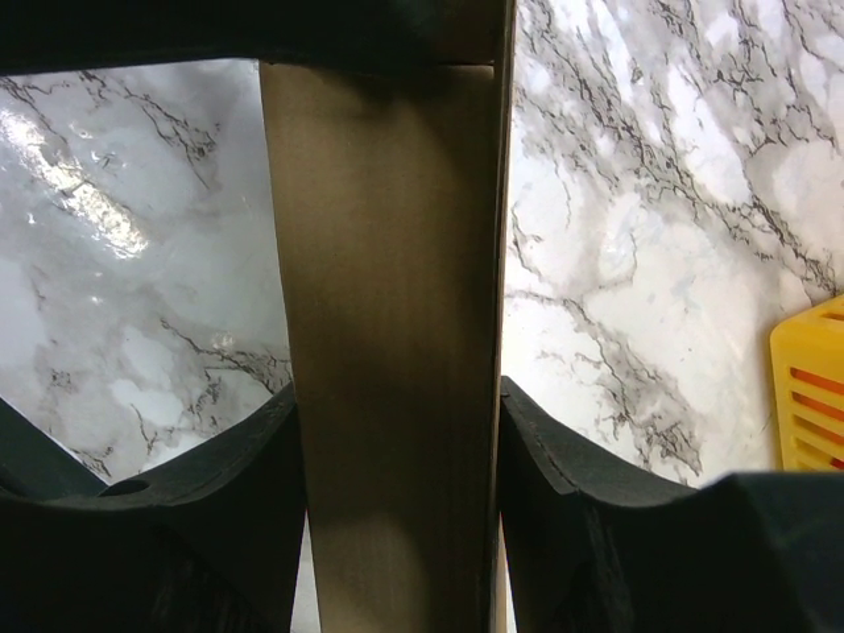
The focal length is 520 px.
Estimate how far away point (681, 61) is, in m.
0.223
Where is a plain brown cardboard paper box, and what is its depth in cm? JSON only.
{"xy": [388, 168], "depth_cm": 10.0}
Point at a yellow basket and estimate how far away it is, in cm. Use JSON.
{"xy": [807, 343], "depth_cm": 23.9}
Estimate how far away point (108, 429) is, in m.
0.197
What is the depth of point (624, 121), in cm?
22.3
